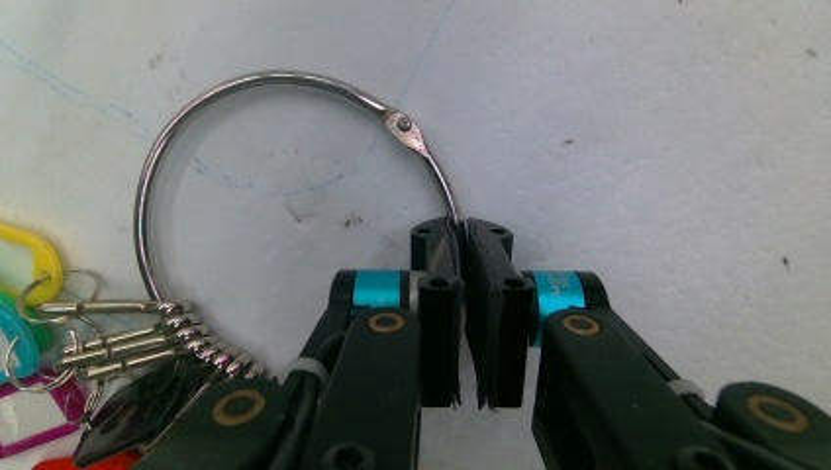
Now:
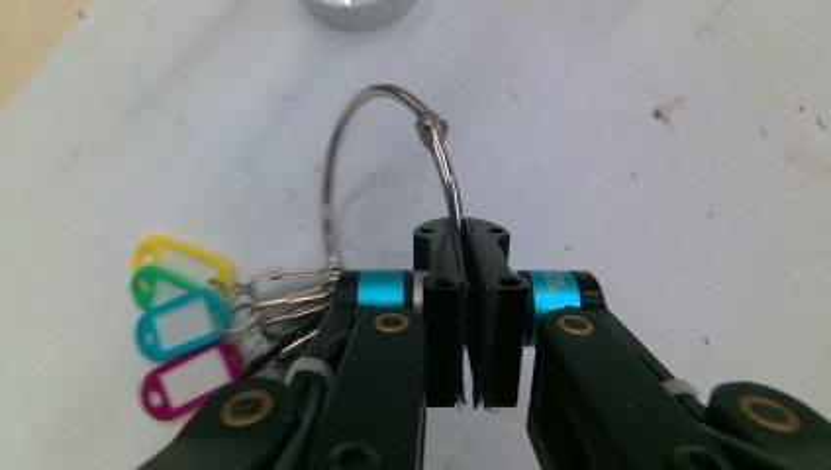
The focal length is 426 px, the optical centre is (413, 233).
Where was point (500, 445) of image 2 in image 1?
[484, 432]
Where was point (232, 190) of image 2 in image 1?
[35, 119]
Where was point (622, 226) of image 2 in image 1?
[654, 91]
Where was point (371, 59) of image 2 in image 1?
out of view
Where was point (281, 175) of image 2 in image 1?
[101, 82]
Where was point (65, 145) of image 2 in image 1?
out of view
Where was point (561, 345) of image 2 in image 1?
on the gripper
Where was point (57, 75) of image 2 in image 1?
out of view
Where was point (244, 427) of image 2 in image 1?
on the gripper
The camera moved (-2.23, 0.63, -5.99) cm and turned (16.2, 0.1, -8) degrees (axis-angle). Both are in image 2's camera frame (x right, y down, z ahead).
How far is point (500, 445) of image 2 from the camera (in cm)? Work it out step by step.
In image 1: (484, 432)
Lens distortion: small
Without the rotation = (484, 432) rotated by (-16.2, -0.1, 8) degrees = (454, 617)
Parallax in y = 617 − 445 = 172 px
Pixels from centre = 617 − 233 = 384 px
Depth = (focal length × move down − pixels from centre × move ahead) ÷ parallax = (426 × 0.63 − 384 × (-5.99)) ÷ 172 = (268.38 − (-2300.16)) ÷ 172 = 2568.54 ÷ 172 = 14.9 cm
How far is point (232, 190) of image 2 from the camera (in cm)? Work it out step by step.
In image 1: (35, 119)
Lens distortion: small
Without the rotation = (35, 119) rotated by (-16.2, -0.1, 8) degrees = (63, 193)
Parallax in x = 63 − 232 = -169 px
Pixels from centre = 63 − 413 = -350 px
Depth = (focal length × move right − pixels from centre × move ahead) ÷ parallax = (426 × (-2.23) − (-350) × (-5.99)) ÷ (-169) = (-949.98 − 2096.5) ÷ (-169) = -3046.48 ÷ (-169) = 18.0 cm
